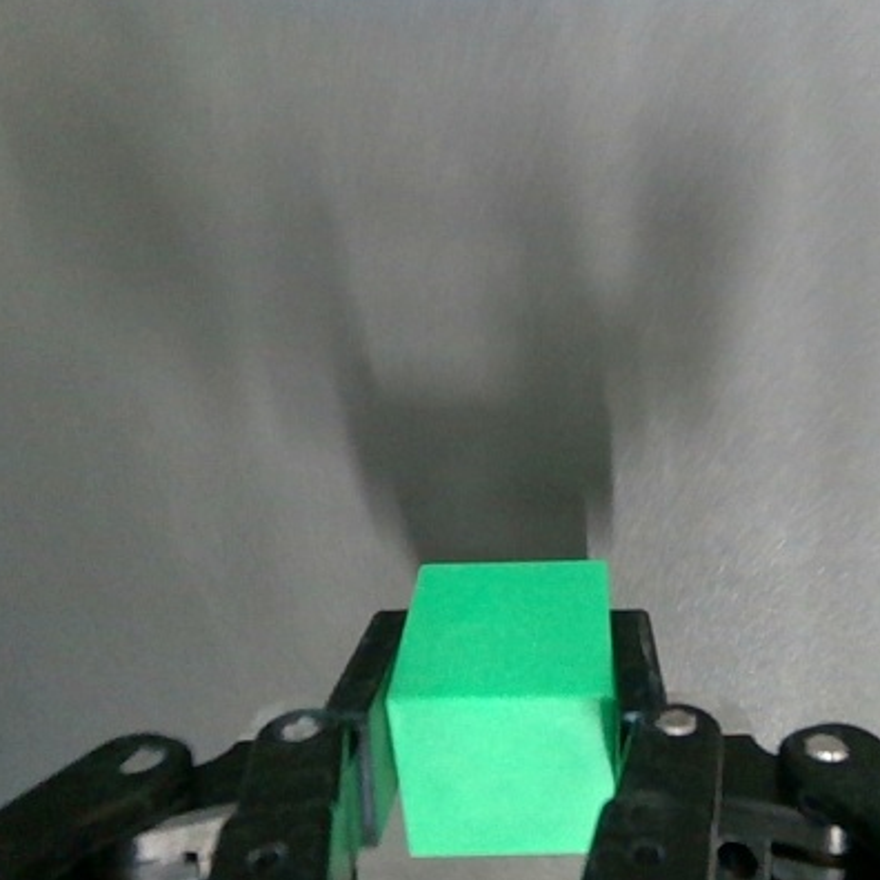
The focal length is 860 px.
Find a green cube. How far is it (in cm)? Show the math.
Position in the image: (503, 716)
Opposite edges: (502, 563), (502, 854)
Size in pixels = 854 - 563 = 291 px
True size: about 4.7 cm
Distance = focal length * true size / size in pixels = 860 * 4.7 / 291 = 13.9 cm
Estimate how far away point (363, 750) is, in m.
0.12
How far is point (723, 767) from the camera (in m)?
0.11
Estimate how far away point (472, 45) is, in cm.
14.9
